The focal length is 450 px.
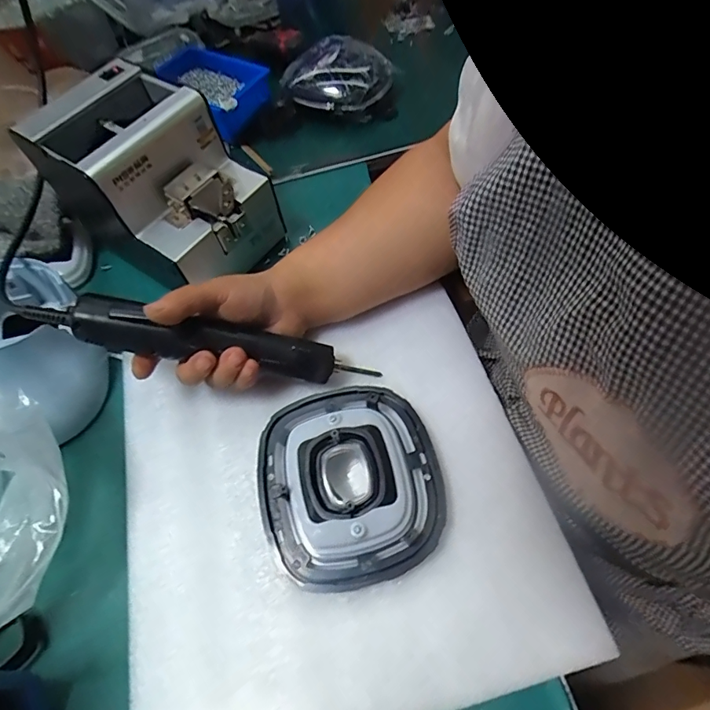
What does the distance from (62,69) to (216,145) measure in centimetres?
35.7

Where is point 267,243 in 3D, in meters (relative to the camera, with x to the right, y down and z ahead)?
(-0.091, -0.116, 0.471)

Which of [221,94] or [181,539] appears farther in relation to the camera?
[221,94]

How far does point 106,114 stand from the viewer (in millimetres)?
409

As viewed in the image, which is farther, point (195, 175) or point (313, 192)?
point (313, 192)

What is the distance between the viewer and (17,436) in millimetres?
327

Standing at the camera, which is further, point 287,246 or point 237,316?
point 287,246

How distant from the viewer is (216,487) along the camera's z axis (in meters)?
0.360

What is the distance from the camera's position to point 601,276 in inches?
9.77

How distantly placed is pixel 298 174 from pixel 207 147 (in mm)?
142

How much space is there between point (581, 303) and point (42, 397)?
16.31 inches

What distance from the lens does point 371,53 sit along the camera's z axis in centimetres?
57.9

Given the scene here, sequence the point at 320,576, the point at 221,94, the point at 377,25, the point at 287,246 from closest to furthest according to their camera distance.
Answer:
the point at 320,576, the point at 287,246, the point at 221,94, the point at 377,25

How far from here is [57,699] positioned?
0.304 metres

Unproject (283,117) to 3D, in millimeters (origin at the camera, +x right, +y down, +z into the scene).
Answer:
(-92, -305, 581)

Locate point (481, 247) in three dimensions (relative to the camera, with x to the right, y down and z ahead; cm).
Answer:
(8.8, -7.5, 31.6)

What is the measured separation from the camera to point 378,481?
319mm

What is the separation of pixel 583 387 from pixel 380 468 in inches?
5.63

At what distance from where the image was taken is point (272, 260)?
18.92 inches

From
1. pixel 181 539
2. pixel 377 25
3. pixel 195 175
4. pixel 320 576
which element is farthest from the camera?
pixel 377 25

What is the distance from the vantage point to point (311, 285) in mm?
384

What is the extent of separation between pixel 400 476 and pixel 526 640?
12.7 cm

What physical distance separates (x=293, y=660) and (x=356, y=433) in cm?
15.1
